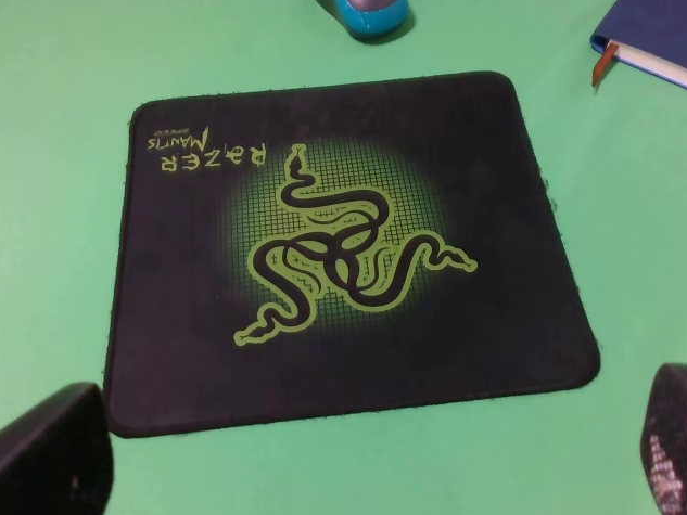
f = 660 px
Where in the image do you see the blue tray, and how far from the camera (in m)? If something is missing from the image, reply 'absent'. absent
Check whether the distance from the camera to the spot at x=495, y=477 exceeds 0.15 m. yes
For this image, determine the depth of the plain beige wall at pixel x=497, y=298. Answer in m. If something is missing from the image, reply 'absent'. absent
